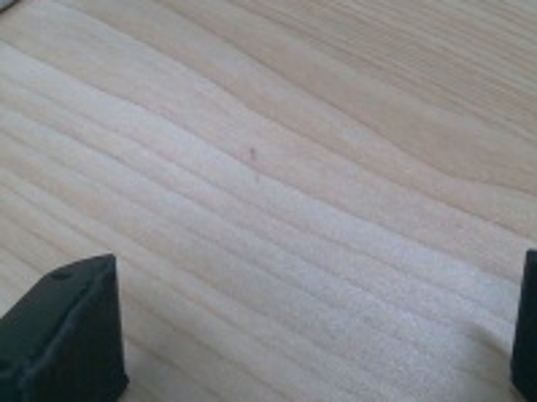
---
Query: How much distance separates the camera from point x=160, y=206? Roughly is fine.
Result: 12cm
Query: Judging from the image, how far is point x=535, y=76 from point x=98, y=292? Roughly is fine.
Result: 12cm
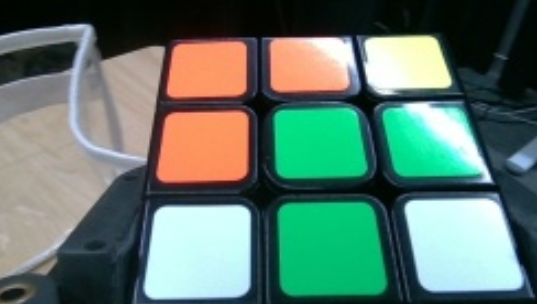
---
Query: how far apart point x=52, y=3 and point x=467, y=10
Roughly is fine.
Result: 164cm
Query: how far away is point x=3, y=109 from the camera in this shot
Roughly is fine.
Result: 32cm
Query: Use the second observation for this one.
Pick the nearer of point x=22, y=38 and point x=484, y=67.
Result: Point x=22, y=38
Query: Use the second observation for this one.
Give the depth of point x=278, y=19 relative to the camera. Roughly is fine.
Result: 176cm
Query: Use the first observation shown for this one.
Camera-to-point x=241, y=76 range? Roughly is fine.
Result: 15cm
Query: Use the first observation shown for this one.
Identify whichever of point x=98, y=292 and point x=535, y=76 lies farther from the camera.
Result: Point x=535, y=76
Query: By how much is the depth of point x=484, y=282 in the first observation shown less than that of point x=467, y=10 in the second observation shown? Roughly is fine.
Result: 195cm
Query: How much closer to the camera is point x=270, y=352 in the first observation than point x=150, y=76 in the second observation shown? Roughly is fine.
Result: 57cm
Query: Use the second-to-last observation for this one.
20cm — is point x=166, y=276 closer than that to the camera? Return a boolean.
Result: True
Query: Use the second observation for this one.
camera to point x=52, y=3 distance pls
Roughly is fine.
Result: 133cm
